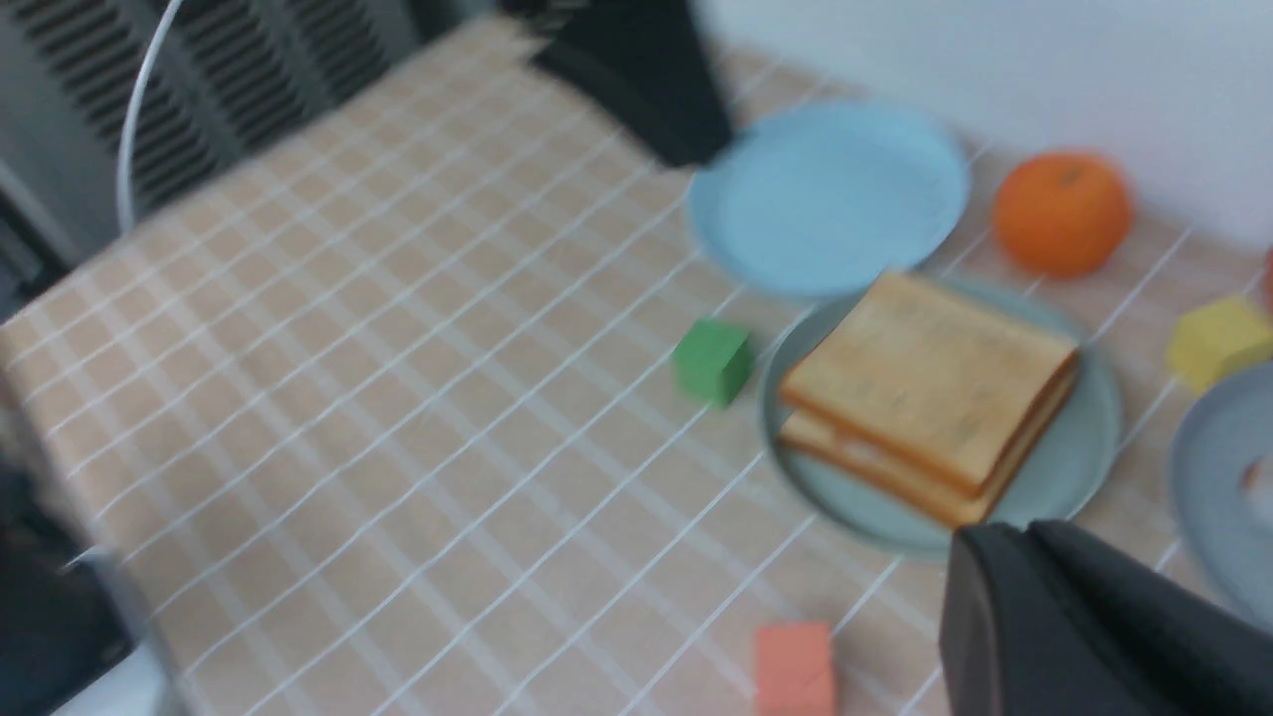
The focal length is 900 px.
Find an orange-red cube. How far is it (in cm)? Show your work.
Location: (793, 644)
Opposite edges: (755, 671), (833, 668)
Size in the image = sqrt((833 - 755)**2 + (671 - 668)**2) = 78 px
Physical size ~ 3.4 cm
Distance = focal length * physical size / size in the image = 900 * 3.4 / 78 = 39.2 cm
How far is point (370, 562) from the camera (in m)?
0.51
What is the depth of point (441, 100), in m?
0.81
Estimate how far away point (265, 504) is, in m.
0.55
